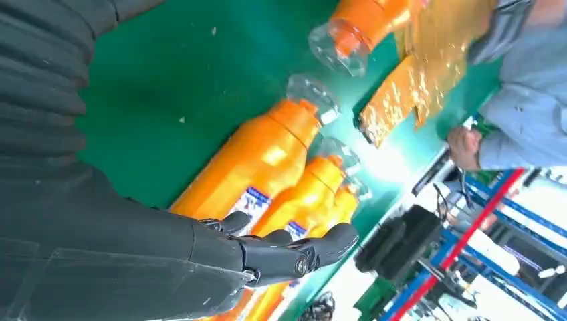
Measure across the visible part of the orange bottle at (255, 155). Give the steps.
Physical span ≈ 7.5 cm
Edge pixels: (232, 136), (291, 186)
Apparent span = √((291 - 232)² + (186 - 136)²) = 77 px
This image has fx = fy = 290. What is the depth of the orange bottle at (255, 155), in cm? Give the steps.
Depth = focal length · physical span / apparent span = 290 · 7.5 / 77 = 28.2 cm
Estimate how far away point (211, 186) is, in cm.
25.7
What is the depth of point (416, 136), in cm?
65.9
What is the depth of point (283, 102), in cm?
29.1
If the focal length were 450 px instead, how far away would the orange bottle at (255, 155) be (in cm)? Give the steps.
Depth = focal length · physical span / apparent span = 450 · 7.5 / 77 = 43.8 cm
